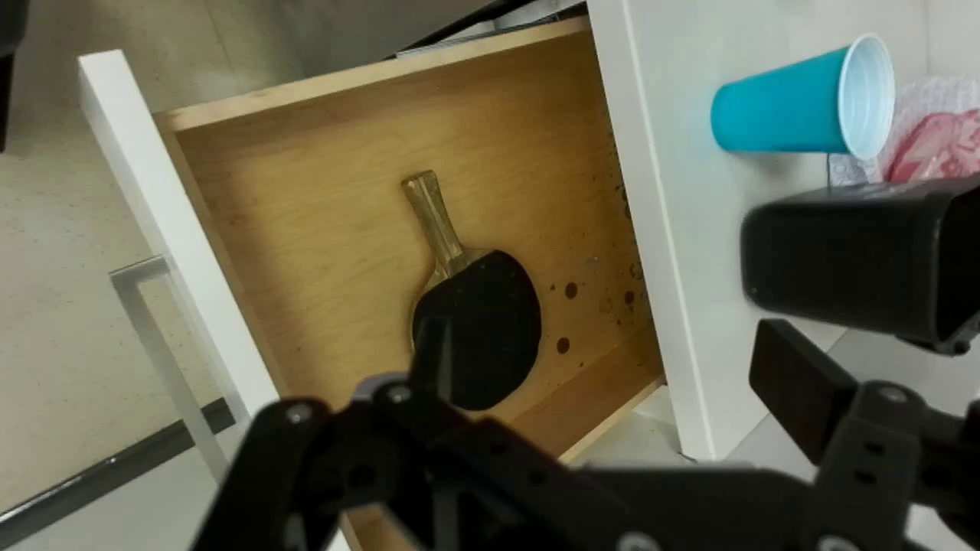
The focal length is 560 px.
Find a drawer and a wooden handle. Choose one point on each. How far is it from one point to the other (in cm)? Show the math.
Drawer: pixel (260, 173), depth: about 44.5 cm
Wooden handle: pixel (423, 193), depth: about 50.8 cm
Gap across the image: about 12.1 cm
Depth gap = 50.8 - 44.5 = 6.3 cm
Straight-line distance = sqrt(gap across the image^2 + depth gap^2) = sqrt(12.1^2 + 6.3^2) = 13.6 cm
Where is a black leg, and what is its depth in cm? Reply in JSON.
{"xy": [4, 77], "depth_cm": 83.1}
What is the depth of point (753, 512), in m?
0.09
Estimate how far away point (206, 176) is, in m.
0.42
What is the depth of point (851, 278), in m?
0.47
